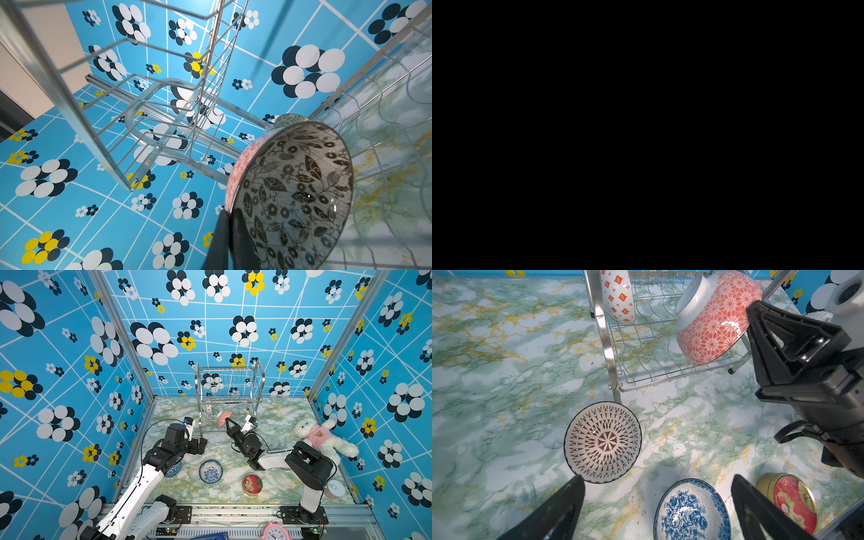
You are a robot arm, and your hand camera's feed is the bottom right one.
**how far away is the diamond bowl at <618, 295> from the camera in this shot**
253mm

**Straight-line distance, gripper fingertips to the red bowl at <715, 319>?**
157mm

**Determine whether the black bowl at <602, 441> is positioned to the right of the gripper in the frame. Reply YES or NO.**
NO

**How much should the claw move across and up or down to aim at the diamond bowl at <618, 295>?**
Left by 61mm and up by 116mm

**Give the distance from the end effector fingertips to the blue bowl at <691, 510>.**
232mm

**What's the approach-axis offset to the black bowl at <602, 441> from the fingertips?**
150mm

